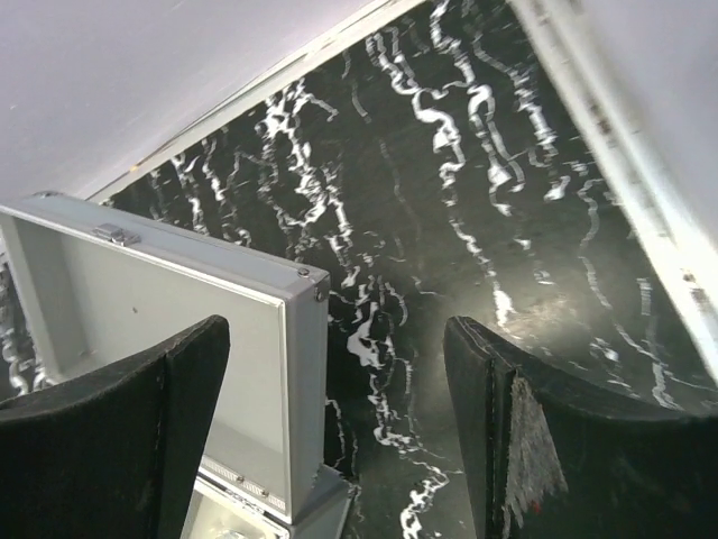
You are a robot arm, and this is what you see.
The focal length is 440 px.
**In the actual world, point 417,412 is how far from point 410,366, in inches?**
roughly 1.5 inches

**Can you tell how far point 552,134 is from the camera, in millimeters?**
Roughly 360 millimeters from the viewpoint.

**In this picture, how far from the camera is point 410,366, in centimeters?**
The camera is 37.6 centimeters from point 410,366.

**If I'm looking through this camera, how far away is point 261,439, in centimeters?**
Depth: 28.7 centimeters.

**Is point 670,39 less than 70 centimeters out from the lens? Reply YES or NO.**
YES

